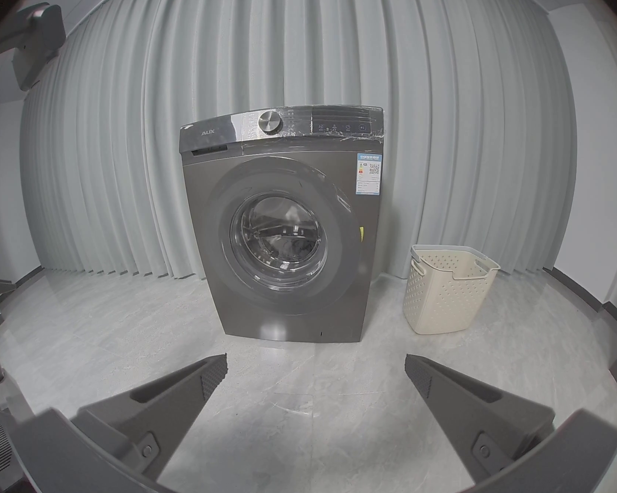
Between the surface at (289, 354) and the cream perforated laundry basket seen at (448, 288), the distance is 27.0 in.
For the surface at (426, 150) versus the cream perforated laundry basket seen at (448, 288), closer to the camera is the cream perforated laundry basket seen at (448, 288).
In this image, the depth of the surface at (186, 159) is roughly 19.7 in.
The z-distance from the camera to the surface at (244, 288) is 25.9 in.
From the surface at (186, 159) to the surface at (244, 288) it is 18.3 in.
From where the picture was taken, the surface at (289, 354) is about 27.5 in away.
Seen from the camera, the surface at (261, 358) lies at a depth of 26.8 in.
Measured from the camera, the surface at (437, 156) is 36.4 in away.
